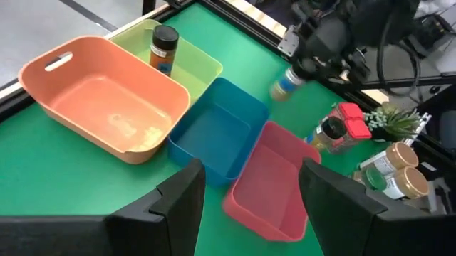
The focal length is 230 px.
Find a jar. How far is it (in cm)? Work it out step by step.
Pixel: (165, 36)
Edge pixels: (150, 47), (174, 52)
Size in the image = sqrt((174 - 150)^2 + (52 - 47)^2) = 25 px
True size: about 4.2 cm
Distance = focal length * true size / size in the image = 230 * 4.2 / 25 = 38.6 cm
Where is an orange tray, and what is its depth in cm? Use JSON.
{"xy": [110, 97], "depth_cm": 41.3}
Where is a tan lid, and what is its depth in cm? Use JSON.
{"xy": [410, 180], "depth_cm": 43.3}
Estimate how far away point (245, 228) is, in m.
0.382
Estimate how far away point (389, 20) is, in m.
0.284
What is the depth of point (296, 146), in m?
0.454
